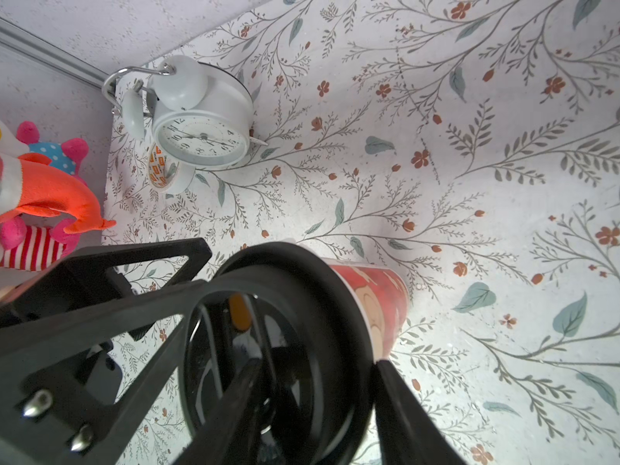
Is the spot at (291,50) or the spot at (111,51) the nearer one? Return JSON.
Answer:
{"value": "spot at (291,50)"}
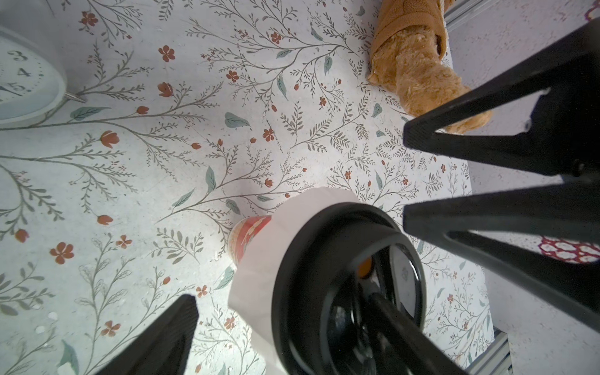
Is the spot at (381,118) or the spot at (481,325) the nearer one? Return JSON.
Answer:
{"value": "spot at (381,118)"}
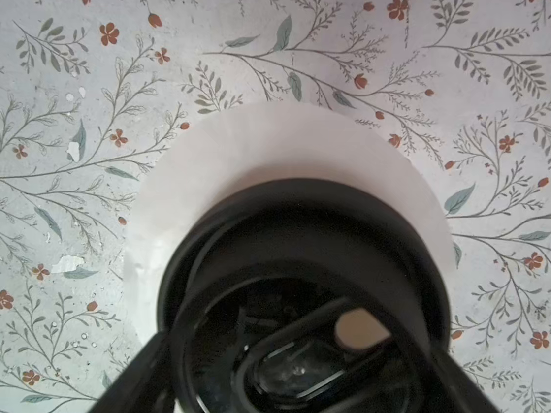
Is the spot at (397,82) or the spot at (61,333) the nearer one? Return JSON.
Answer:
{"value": "spot at (397,82)"}
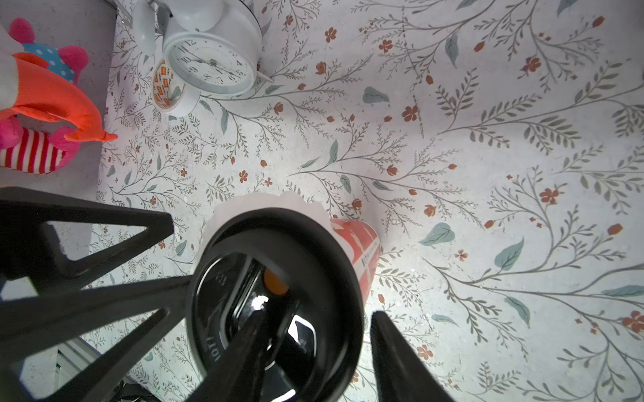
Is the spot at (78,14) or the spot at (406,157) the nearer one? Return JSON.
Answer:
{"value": "spot at (406,157)"}
